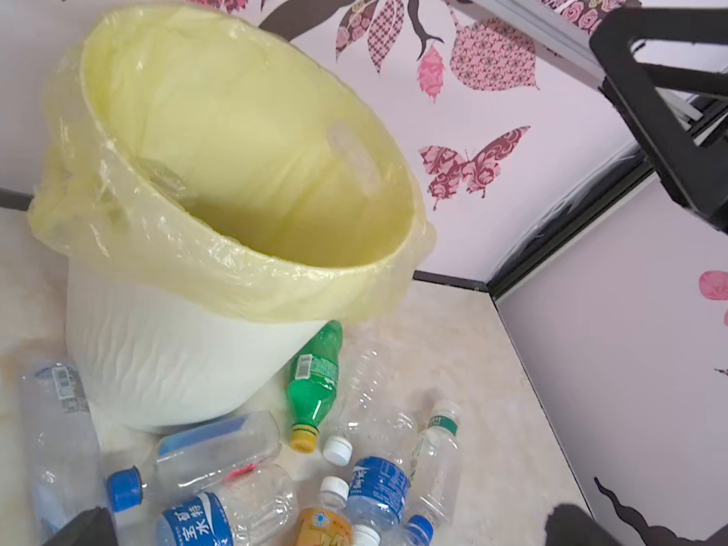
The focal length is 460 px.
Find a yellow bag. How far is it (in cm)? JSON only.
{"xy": [230, 186], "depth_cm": 52.1}
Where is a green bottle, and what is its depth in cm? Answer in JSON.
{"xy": [312, 389], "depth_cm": 52.9}
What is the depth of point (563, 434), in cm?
84.1
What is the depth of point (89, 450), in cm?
39.0
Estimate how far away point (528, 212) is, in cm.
87.0
